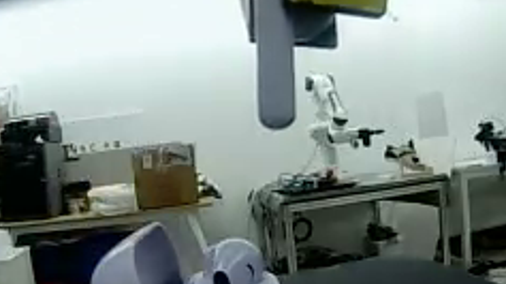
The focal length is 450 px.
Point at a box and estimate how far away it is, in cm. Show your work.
Position in the image: (161, 167)
Edges: (135, 178), (195, 172)
Size in the image = sqrt((195 - 135)**2 + (178 - 172)**2) = 60 px
True size ~ 33.0 cm
Depth = focal length * true size / size in the image = 450 * 33.0 / 60 = 247.5 cm
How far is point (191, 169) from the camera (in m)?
2.482
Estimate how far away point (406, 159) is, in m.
2.504
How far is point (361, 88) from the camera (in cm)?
312.7
